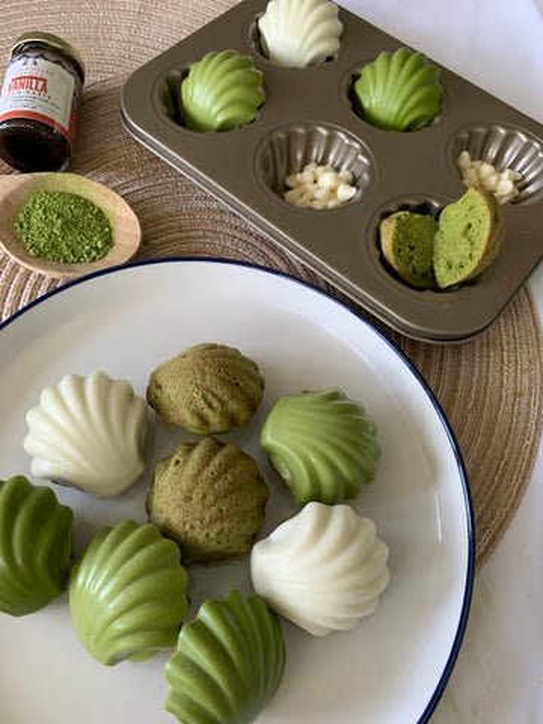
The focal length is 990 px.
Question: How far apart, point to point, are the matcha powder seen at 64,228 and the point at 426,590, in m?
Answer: ~0.281 m

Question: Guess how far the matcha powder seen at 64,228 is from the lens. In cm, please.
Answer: 56.4 cm from the camera.

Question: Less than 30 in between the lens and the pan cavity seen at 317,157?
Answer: Yes.

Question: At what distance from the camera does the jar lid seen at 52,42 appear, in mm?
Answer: 590 mm, roughly.

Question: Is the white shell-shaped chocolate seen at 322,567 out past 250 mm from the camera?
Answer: Yes.

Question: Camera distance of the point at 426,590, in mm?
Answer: 474 mm, roughly.

